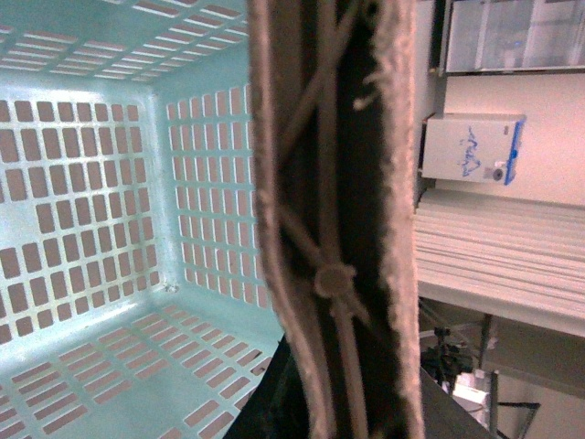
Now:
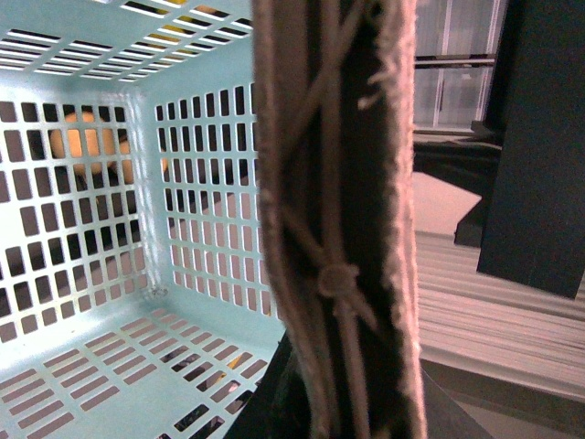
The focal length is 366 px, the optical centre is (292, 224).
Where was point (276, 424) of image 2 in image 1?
on the gripper
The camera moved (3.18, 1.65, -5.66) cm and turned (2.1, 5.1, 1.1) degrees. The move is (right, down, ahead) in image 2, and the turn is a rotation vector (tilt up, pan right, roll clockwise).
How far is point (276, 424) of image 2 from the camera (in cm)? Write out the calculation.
Match in image 1: it moves with the camera, so can't triangulate
Depth by eye ≈ 5.4 cm
